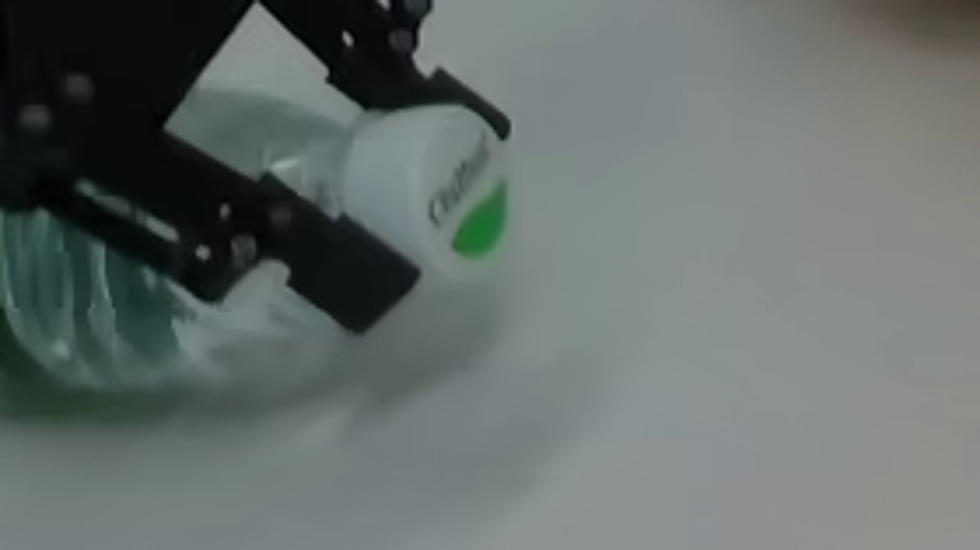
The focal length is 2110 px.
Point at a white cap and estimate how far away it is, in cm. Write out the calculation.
Position in the image: (425, 169)
Edges: (423, 110), (423, 275)
Apparent size = 275 - 110 = 165 px
True size: about 3.0 cm
Distance = focal length * true size / apparent size = 2110 * 3.0 / 165 = 38.4 cm
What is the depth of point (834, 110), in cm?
46.1
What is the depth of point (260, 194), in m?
0.374
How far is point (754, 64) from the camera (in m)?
0.484
